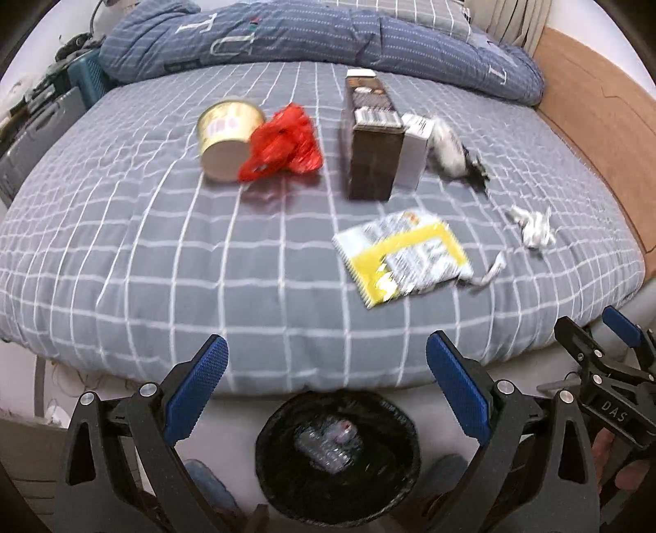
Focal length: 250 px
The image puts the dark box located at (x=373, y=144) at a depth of 19.4 centimeters.
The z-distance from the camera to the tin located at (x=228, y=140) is 20.6 centimeters.
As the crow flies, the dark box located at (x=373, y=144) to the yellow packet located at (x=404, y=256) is 9.9 centimeters.
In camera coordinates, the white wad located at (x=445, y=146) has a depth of 26.4 centimeters.
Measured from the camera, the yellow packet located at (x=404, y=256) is 19.6 centimeters away.
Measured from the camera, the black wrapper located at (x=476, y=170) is 28.0 centimeters away.
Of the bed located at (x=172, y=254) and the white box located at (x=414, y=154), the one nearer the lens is the bed.
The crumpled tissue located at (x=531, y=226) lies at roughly 24.6 centimeters from the camera.
